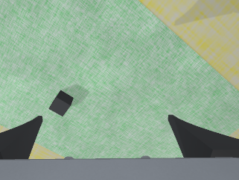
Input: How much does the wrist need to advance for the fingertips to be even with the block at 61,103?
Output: 3.7 inches.
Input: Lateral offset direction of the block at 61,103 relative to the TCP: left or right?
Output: Left.
